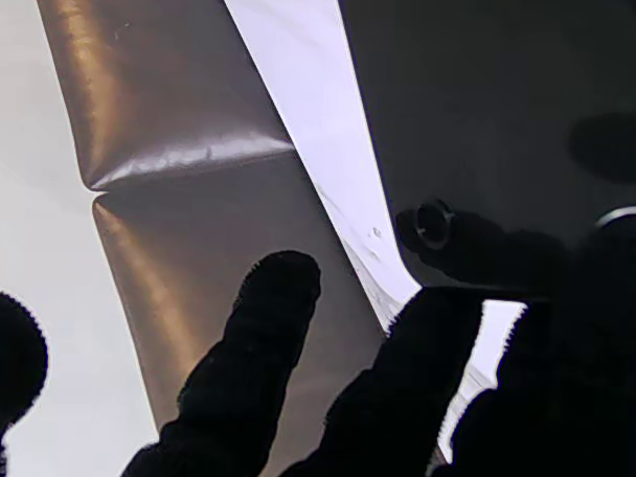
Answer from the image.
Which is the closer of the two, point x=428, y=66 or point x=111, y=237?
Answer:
Point x=428, y=66
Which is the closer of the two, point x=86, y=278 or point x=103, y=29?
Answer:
Point x=86, y=278
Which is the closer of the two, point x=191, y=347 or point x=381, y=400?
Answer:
Point x=381, y=400
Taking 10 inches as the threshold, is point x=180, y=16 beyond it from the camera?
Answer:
Yes
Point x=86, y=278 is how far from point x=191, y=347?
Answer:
4 inches
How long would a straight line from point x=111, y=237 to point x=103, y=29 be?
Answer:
8 inches
